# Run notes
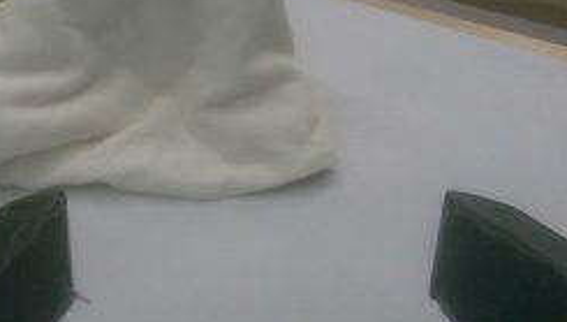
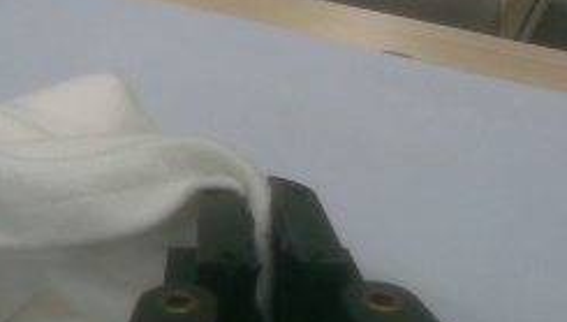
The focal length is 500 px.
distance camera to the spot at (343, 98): 337 mm
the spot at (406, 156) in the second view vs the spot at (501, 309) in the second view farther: The spot at (406, 156) in the second view
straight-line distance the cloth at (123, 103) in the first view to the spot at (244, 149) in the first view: 59 mm
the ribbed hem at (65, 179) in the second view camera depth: 118 mm
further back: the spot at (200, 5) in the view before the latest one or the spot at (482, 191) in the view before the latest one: The spot at (482, 191) in the view before the latest one
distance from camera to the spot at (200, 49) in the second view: 362 mm
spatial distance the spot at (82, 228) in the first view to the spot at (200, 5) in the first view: 105 mm
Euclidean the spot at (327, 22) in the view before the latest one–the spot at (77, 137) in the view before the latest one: 259 mm
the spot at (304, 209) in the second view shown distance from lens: 95 mm
